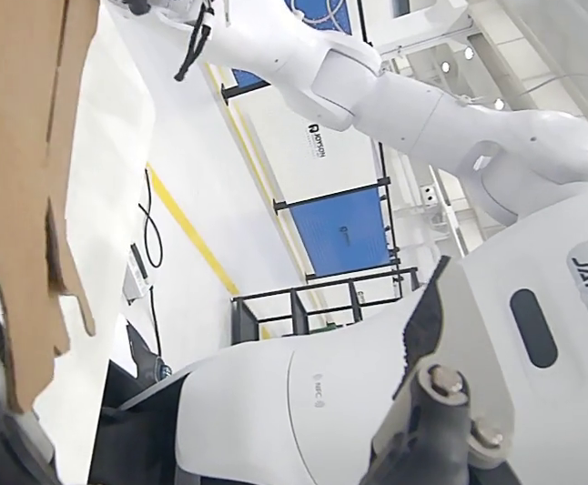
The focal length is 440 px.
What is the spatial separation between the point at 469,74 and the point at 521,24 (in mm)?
752

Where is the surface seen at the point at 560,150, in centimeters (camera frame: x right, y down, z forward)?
(28.9, -10.1, 52.4)

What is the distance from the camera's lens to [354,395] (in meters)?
0.490

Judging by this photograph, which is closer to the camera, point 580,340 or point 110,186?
point 580,340

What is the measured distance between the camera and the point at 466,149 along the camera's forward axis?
56.6cm

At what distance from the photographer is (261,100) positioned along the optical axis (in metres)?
3.662

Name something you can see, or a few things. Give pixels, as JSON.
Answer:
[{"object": "carton", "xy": [10, 27]}]

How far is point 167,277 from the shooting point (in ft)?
6.183

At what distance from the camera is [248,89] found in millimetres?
3496

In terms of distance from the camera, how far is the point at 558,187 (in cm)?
53.4

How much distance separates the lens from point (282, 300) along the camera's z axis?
125.81 inches

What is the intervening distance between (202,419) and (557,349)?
0.411 meters

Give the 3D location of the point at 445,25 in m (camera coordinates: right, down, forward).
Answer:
(1.726, -2.493, 5.277)

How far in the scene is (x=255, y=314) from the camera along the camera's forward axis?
2.822 metres

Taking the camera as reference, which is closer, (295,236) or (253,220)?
(253,220)

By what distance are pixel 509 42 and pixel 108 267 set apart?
573.5cm

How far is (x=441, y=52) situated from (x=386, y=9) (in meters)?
0.885
